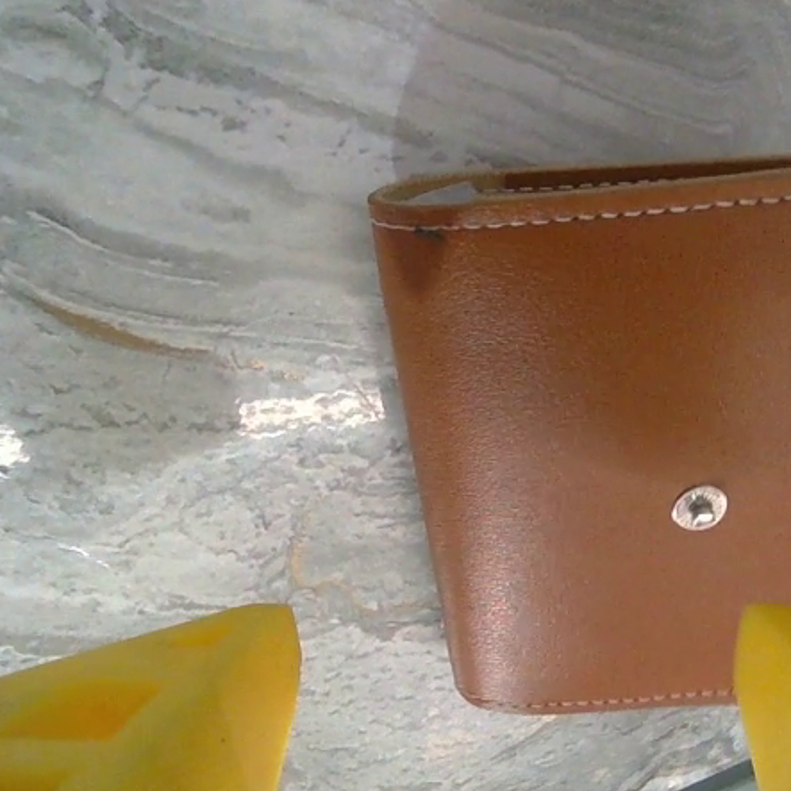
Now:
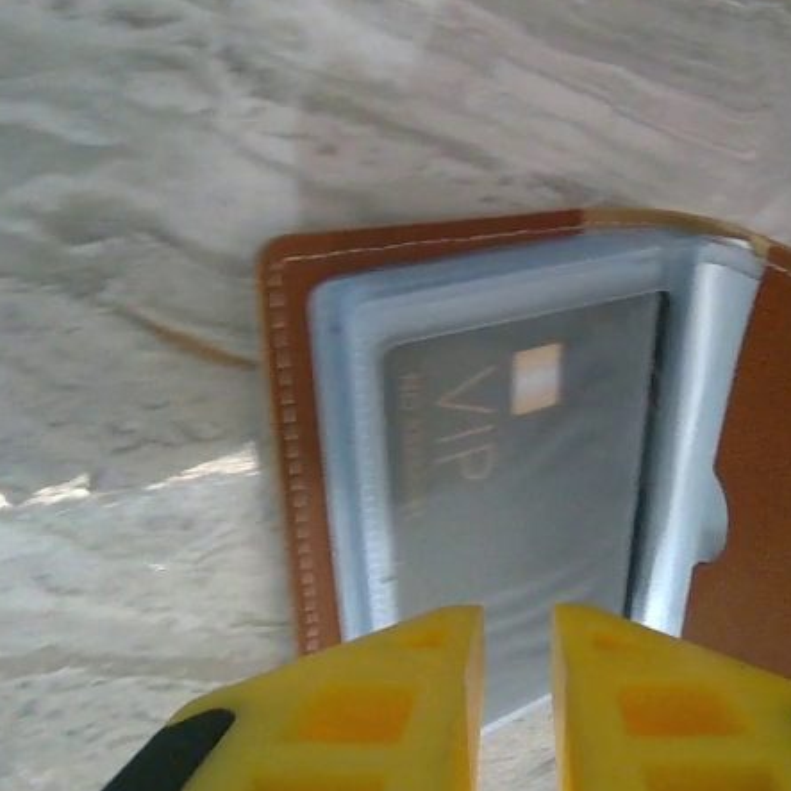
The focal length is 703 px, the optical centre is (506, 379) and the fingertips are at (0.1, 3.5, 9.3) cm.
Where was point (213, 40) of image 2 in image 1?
[97, 6]
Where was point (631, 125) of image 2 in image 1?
[582, 96]
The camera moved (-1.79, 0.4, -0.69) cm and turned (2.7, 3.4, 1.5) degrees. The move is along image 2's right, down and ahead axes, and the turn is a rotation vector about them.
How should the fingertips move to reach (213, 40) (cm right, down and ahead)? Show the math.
Same point in image 1: (97, 6)
Lens distortion: small
Corrected for the turn = (97, 6) rotated by (-2.7, -3.4, -1.5) degrees = (40, 46)
Parallax in x = 40 - 213 = -173 px
Pixels from centre = 40 - 506 = -466 px
Depth = (focal length × move right - pixels from centre × move ahead) / parallax = (703 × (-1.79) - (-466) × (-0.69)) / (-173) = (-1258.37 - 321.54) / (-173) = -1579.91 / (-173) = 9.1 cm
Right of the camera = (x - centre x) × depth / focal length = (213 - 506) × 9.1 / 703 = -3.8 cm
Down from the camera = (y - centre y) × depth / focal length = (40 - 379) × 9.1 / 703 = -4.4 cm
Offset = (right, down, depth) - fingertips = (-3.8, -4.4, 9.1) - (0.1, 3.5, 9.3) = (-3.9, -7.9, -0.2) cm
Is that point where the fingertips would close? no
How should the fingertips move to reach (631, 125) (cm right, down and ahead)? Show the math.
Same point in image 1: (582, 96)
Lens distortion: small
Corrected for the turn = (582, 96) rotated by (-2.7, -3.4, -1.5) degrees = (532, 134)
Parallax in x = 532 - 631 = -99 px
Pixels from centre = 532 - 506 = 26 px
Depth = (focal length × move right - pixels from centre × move ahead) / parallax = (703 × (-1.79) - 26 × (-0.69)) / (-99) = (-1258.37 - (-17.94)) / (-99) = -1240.43 / (-99) = 12.5 cm
Right of the camera = (x - centre x) × depth / focal length = (631 - 506) × 12.5 / 703 = 2.2 cm
Down from the camera = (y - centre y) × depth / focal length = (125 - 379) × 12.5 / 703 = -4.5 cm
Offset = (right, down, depth) - fingertips = (2.2, -4.5, 12.5) - (0.1, 3.5, 9.3) = (2.1, -8.0, 3.2) cm
Is that point where the fingertips would close? no
